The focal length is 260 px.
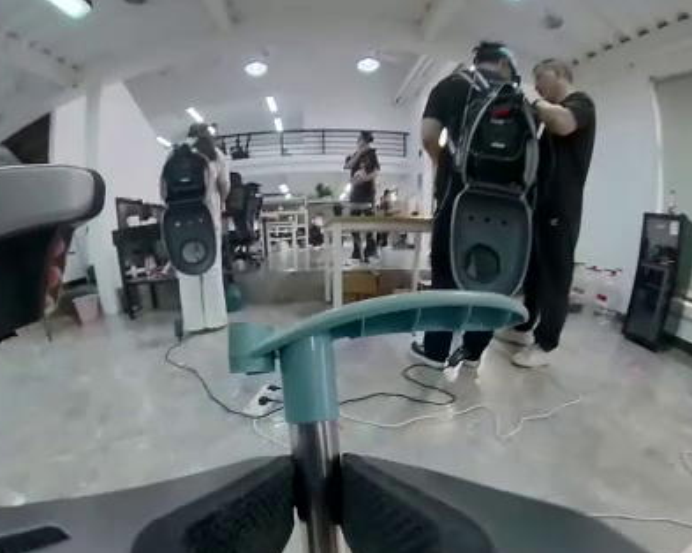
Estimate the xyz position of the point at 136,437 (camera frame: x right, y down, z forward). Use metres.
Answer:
(-0.764, 0.564, 0.676)

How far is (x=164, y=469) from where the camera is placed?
22.39 inches

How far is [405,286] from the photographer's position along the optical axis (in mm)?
2853

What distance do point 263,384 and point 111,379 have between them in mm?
890

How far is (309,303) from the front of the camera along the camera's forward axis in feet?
8.654

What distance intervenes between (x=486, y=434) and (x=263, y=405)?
2.836 feet

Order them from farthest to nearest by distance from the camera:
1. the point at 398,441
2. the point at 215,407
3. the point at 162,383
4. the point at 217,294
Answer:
the point at 217,294 > the point at 162,383 > the point at 215,407 > the point at 398,441

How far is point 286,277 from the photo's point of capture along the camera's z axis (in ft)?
8.949

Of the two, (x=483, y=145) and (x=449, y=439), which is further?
(x=483, y=145)

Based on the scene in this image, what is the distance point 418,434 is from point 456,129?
1.278 meters

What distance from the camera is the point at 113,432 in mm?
674

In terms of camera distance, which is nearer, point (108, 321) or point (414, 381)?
point (414, 381)

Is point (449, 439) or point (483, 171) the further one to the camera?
point (483, 171)

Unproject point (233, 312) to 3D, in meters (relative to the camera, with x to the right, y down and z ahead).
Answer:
(-1.054, 0.319, 2.333)

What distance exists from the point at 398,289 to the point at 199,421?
233.8 cm

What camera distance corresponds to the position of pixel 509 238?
41.85 inches

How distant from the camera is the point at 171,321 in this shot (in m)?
2.057

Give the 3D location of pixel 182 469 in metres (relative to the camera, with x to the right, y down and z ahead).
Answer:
(-0.499, 0.579, 0.584)

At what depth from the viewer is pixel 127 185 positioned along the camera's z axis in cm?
282.7

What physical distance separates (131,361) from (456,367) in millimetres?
1927

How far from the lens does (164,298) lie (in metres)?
2.524

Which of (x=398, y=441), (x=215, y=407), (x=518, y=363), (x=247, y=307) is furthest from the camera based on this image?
(x=247, y=307)

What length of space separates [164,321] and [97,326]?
75.2cm
